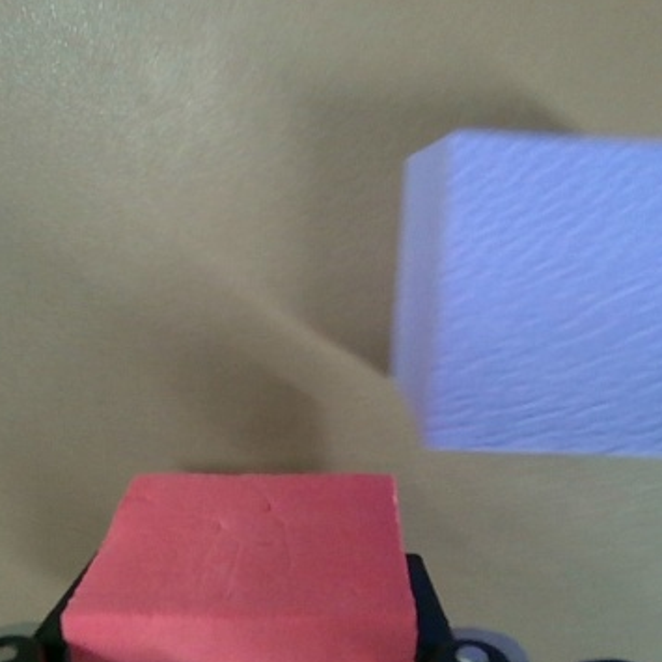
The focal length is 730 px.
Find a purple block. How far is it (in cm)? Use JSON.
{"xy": [577, 289], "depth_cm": 13.4}
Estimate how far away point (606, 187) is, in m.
0.131
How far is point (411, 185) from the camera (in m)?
0.180
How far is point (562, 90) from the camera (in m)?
0.187
